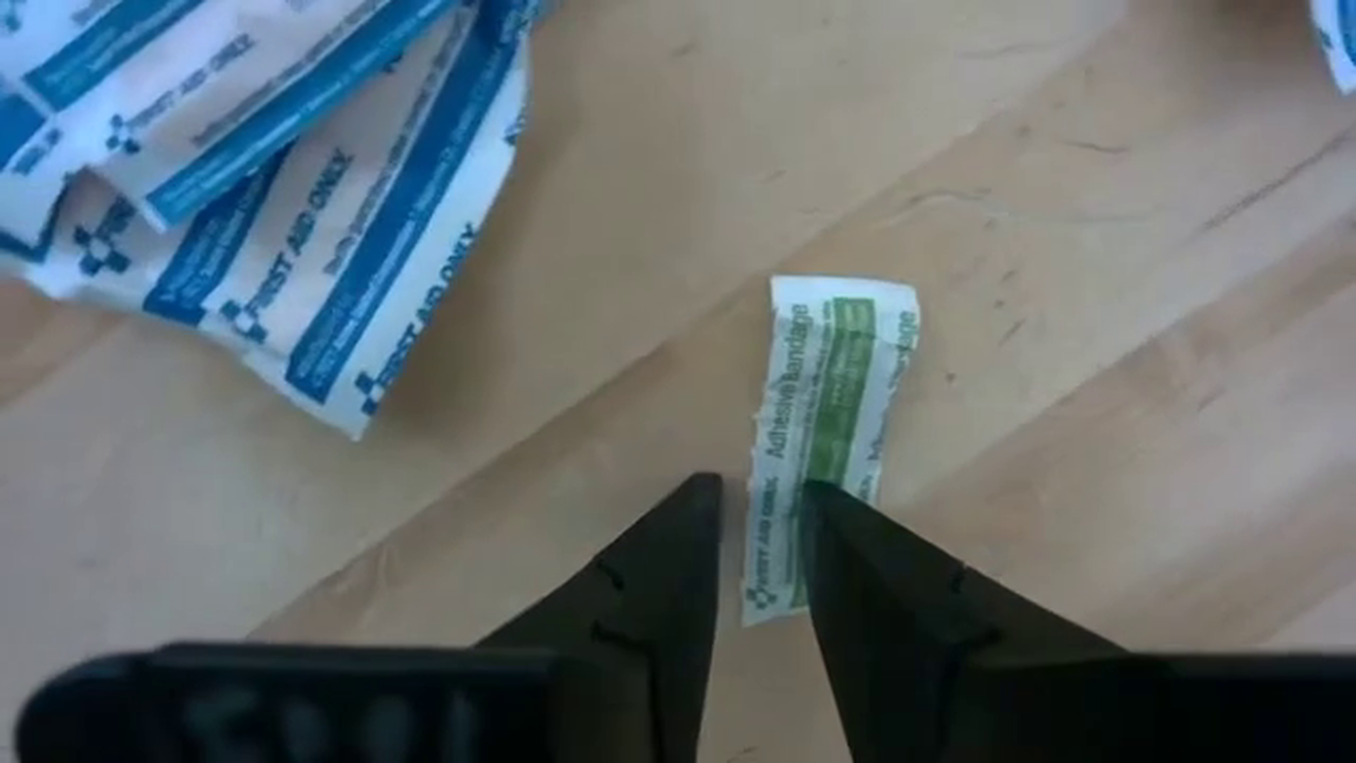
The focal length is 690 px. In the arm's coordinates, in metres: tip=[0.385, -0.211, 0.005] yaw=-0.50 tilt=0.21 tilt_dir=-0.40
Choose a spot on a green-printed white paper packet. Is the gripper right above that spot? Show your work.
Green-printed white paper packet: at (825, 416)
Spot straight below the gripper: (747, 507)
Offset right in the picture ≈ 0.009 m
Offset up in the picture ≈ 0.017 m
Picture right, in the arm's axes = (cos(yaw), sin(yaw)) = (cos(-0.50), sin(-0.50)) = (0.878, -0.479)
Picture up, in the arm's axes = (-sin(yaw), cos(yaw)) = (0.479, 0.878)
Move = offset right × picture right + offset up × picture up = 0.009 × (0.878, -0.479) + 0.017 × (0.479, 0.878) = (0.016, 0.011) m
Target = tip + move = (0.385, -0.211) + (0.016, 0.011) = (0.401, -0.200) m
Length of the move = √(0.016² + 0.011²) = 0.019 m
Lined up (within 0.02 m)? 0.019 < 0.02, so yes
